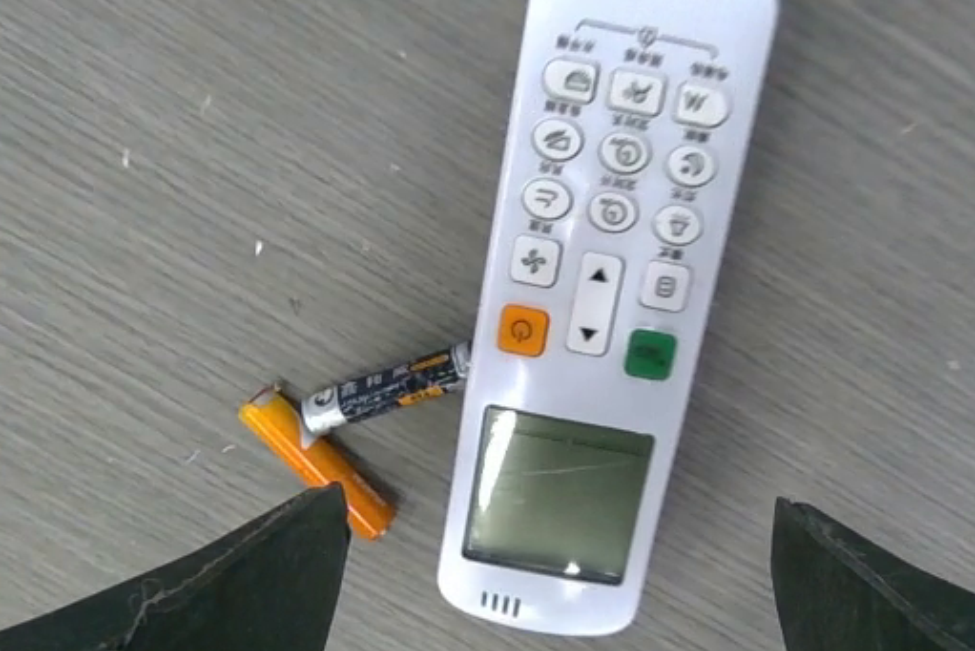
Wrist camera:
If a scanner bar swept this photo starting at its right side, which would it pass over sooner, the remote control or the dark battery @ (428, 377)?
Answer: the remote control
After turning the image 90 degrees counterclockwise, is the remote control below or above the dark battery @ (428, 377)?
Answer: above
If a level laser beam moves downward across the image from its top, which of the remote control or the dark battery @ (428, 377) does it cross first?
Answer: the remote control
